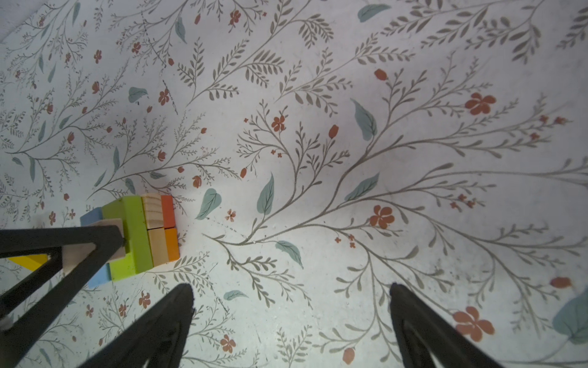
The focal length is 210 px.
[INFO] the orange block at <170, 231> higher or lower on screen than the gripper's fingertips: Higher.
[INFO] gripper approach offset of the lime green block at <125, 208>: 7.9cm.
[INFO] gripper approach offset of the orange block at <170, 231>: 9.4cm.
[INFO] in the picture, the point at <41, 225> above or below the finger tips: Above.
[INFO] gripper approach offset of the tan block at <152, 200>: 9.8cm.
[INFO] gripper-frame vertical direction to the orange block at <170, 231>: Down.
